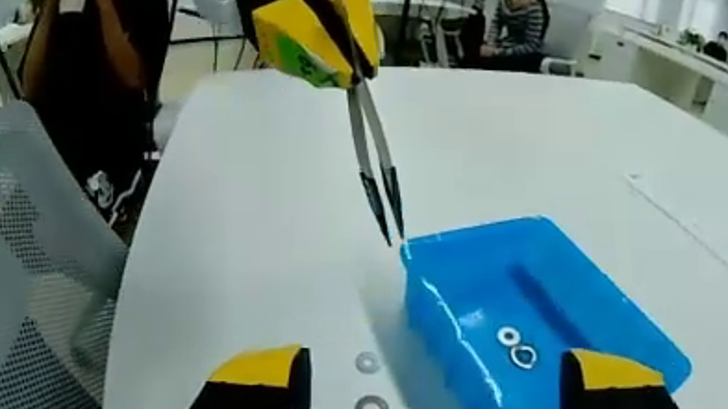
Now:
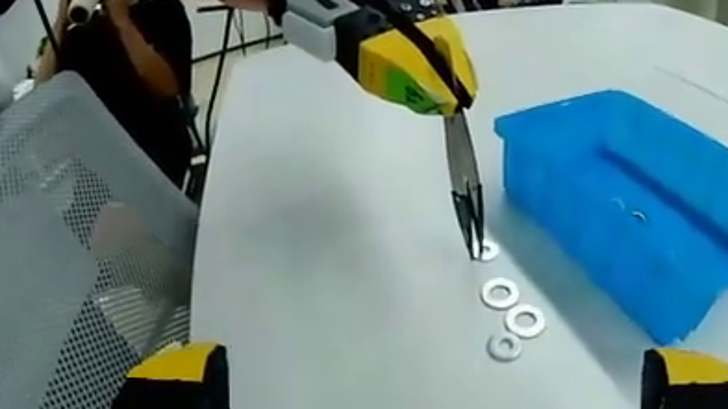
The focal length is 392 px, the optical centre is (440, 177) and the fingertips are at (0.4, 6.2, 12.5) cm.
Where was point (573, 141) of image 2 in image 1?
[482, 267]
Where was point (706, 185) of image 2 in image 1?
[609, 334]
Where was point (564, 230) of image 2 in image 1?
[445, 361]
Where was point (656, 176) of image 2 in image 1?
[562, 308]
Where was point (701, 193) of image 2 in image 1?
[602, 338]
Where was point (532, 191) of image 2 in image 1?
[423, 319]
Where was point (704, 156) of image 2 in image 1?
[613, 307]
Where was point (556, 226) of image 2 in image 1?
[440, 355]
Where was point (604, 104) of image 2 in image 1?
[524, 231]
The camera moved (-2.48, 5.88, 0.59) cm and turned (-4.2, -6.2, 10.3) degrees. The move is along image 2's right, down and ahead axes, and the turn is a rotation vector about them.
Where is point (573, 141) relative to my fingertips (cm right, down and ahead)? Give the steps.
In image 1: (482, 267)
Lens distortion: small
Corrected for the turn = (482, 267) rotated by (4.2, 6.2, -10.3) degrees = (538, 226)
Shift in y = 226 − 141 = 85 px
Pixels from centre = 226 − 177 = 49 px
Depth = (focal length × move down − pixels from centre × move ahead) / shift = (392 × 5.88 − 49 × 0.59) / 85 = (2304.96 − 28.91) / 85 = 2276.05 / 85 = 26.8 cm
Right of the camera ≈ 9.5 cm
Down from the camera ≈ -2.5 cm
From the fingertips = (right, down, depth) − fingertips = (9.5, -2.5, 26.8) − (0.4, 6.2, 12.5) = (9.1, -8.7, 14.3) cm
Is that point where the fingertips would close? no
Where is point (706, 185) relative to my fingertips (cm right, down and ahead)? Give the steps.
In image 1: (609, 334)
Lens distortion: too large to triangulate
Depth by eye ≈ 21.6 cm
Right of the camera ≈ 17.7 cm
Down from the camera ≈ 0.6 cm
From the fingertips = (right, down, depth) − fingertips = (17.7, 0.6, 21.6) − (0.4, 6.2, 12.5) = (17.3, -5.6, 9.1) cm
Is that point where the fingertips would close? no
